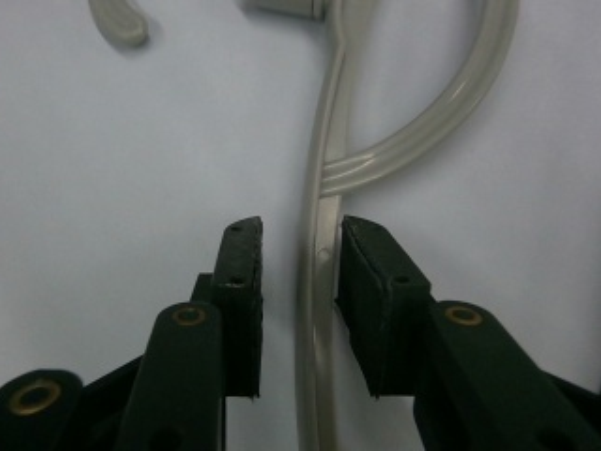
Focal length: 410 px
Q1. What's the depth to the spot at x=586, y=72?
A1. ~4.1 inches.

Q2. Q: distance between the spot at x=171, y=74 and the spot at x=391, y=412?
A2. ~3.9 inches.

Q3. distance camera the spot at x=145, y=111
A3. ~4.1 inches.

